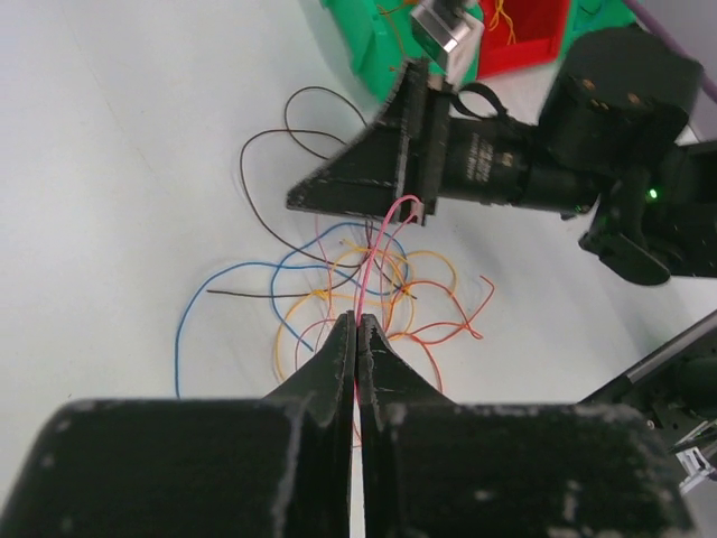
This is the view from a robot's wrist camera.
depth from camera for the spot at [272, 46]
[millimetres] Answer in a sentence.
The range from the camera to the spot at [272, 46] is 463 mm.
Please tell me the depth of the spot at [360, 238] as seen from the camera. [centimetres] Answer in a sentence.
The spot at [360, 238] lies at roughly 43.6 cm from the camera.
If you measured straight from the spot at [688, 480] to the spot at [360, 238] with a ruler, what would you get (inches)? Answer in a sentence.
The spot at [688, 480] and the spot at [360, 238] are 16.9 in apart.
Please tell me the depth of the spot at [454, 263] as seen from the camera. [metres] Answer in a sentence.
In camera coordinates, the spot at [454, 263] has a depth of 0.455 m.
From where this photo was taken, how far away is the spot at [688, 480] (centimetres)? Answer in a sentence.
The camera is separated from the spot at [688, 480] by 45.8 cm.
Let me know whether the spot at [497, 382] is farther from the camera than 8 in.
Yes
